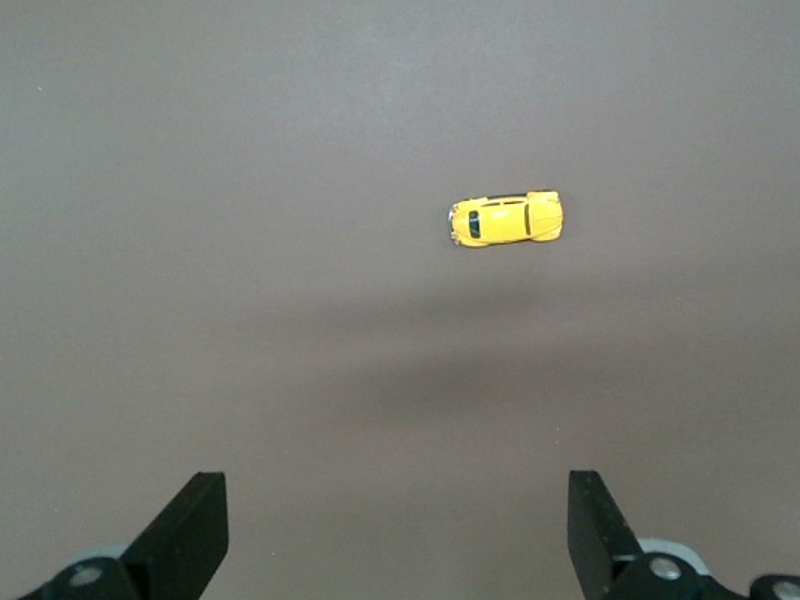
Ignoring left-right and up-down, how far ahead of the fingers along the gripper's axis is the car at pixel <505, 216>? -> approximately 390 millimetres
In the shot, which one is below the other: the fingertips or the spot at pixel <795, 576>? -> the spot at pixel <795, 576>
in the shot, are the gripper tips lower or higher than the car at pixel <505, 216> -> lower
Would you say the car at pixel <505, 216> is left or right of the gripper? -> right
